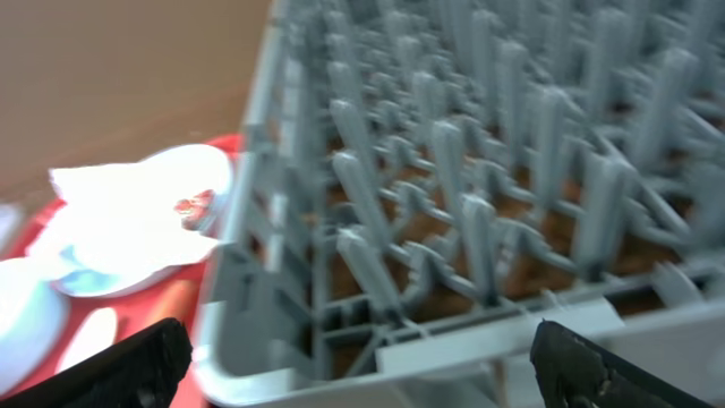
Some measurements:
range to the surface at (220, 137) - 0.412 m
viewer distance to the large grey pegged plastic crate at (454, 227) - 0.237 m
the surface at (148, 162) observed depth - 0.412 m
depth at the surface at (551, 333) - 0.086 m
